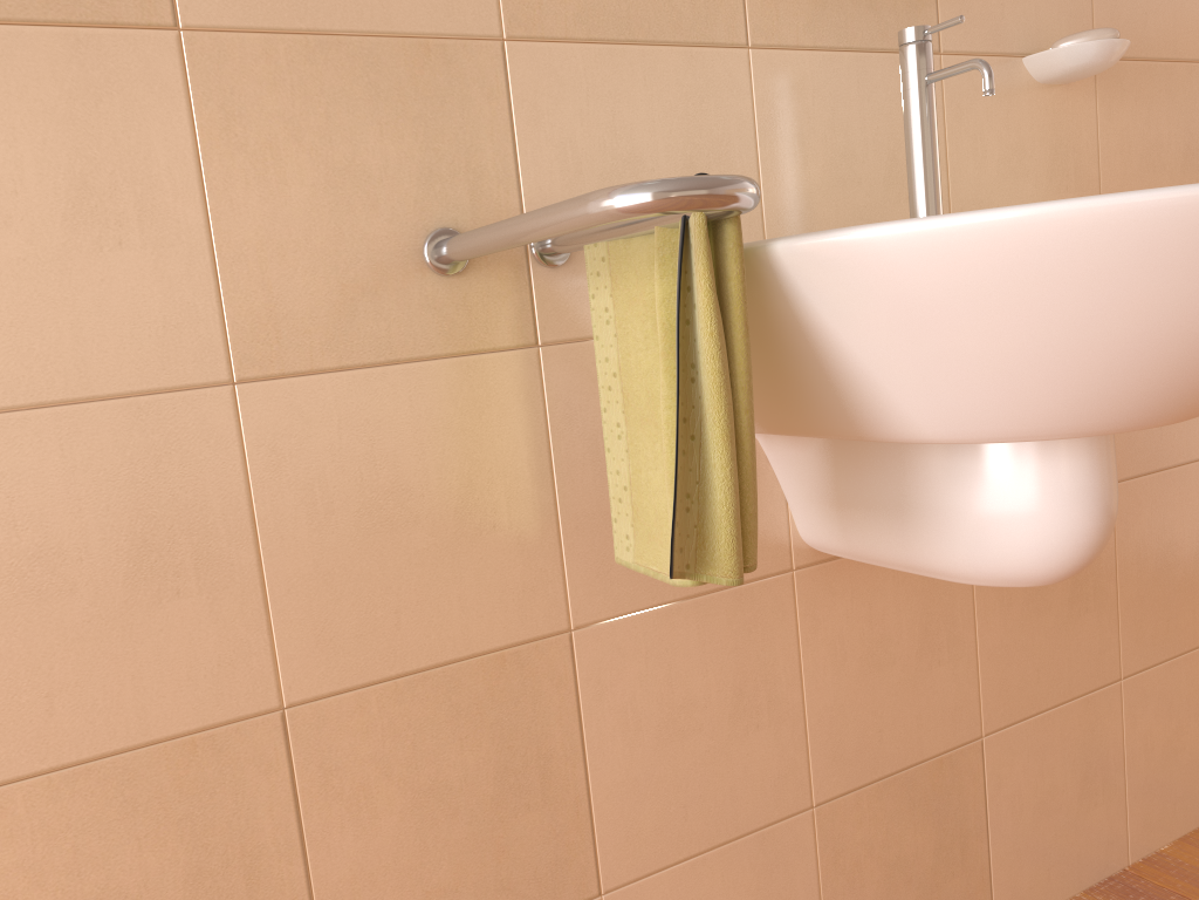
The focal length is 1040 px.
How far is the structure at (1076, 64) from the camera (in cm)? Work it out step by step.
Opposite edges: (1026, 69), (1129, 44)
Actual size ≈ 12.3 cm
Size in pixels = sqrt((1129 - 1026)^2 + (69 - 44)^2) = 106 px
Distance from the camera = focal length * actual size / size in pixels = 1040 * 12.3 / 106 = 120.7 cm
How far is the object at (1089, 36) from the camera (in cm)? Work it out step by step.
Opposite edges: (1053, 43), (1119, 33)
Actual size ≈ 7.9 cm
Size in pixels = sqrt((1119 - 1053)^2 + (43 - 33)^2) = 67 px
Distance from the camera = focal length * actual size / size in pixels = 1040 * 7.9 / 67 = 122.6 cm
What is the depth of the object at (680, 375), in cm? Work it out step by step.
Opposite edges: (660, 226), (686, 583)
Actual size ≈ 28.0 cm
Size in pixels = sqrt((686 - 660)^2 + (583 - 226)^2) = 358 px
Distance from the camera = focal length * actual size / size in pixels = 1040 * 28.0 / 358 = 81.3 cm
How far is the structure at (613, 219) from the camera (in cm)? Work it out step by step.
Opposite edges: (428, 264), (756, 183)
Actual size ≈ 25.1 cm
Size in pixels = sqrt((756 - 428)^2 + (264 - 183)^2) = 338 px
Distance from the camera = focal length * actual size / size in pixels = 1040 * 25.1 / 338 = 77.2 cm
